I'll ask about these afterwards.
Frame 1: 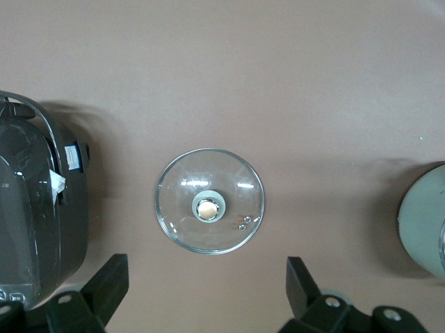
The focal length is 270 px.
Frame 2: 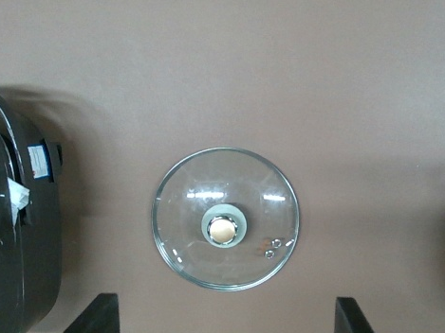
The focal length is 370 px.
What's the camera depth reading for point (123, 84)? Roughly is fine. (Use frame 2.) Around 60 centimeters.
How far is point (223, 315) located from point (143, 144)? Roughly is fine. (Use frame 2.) Somewhere around 32 centimeters.
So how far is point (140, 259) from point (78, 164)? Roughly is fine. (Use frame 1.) My estimate is 26 centimeters.
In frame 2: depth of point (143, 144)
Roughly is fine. Close to 60 centimeters.
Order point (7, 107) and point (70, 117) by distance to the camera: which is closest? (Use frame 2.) Point (7, 107).
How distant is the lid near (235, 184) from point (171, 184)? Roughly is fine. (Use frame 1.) I'd say 14 centimeters.
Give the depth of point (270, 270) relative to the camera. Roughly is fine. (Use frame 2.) I'd estimate 60 centimeters.
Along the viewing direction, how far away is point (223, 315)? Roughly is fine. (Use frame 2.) Depth: 62 centimeters.
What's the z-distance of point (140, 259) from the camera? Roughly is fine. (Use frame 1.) I'd estimate 62 centimeters.
